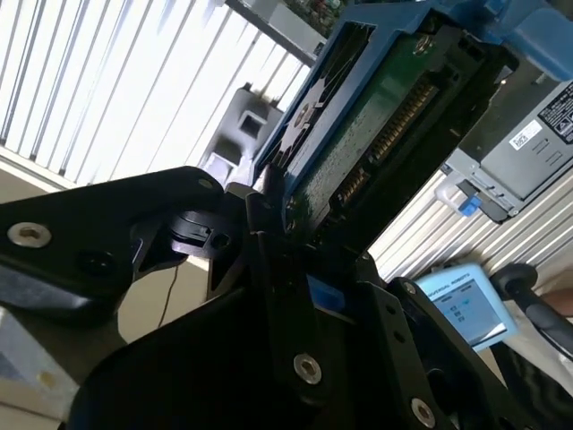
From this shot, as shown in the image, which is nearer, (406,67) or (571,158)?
(406,67)

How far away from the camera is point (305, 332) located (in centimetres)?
7.5

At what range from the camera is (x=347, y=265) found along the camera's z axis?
115 millimetres

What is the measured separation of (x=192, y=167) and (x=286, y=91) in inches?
14.43

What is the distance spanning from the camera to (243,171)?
1.630ft

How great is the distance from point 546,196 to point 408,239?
211mm

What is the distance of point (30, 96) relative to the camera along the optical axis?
0.461 metres

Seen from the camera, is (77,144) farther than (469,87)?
Yes

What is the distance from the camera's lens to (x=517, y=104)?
319 mm

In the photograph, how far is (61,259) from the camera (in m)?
0.066

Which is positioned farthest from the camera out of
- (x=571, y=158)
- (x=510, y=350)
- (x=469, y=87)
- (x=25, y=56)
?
(x=510, y=350)

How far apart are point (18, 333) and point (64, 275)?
12 millimetres

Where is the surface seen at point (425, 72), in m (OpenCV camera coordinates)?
(0.037, -0.037, 0.092)

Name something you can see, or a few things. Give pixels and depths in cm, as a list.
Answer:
- disk (376, 116): 10.6 cm

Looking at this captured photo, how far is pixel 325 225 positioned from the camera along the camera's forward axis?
111 mm

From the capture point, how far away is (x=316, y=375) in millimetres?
67

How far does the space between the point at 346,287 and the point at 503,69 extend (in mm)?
74

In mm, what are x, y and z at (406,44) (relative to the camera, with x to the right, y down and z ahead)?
(36, -50, 105)
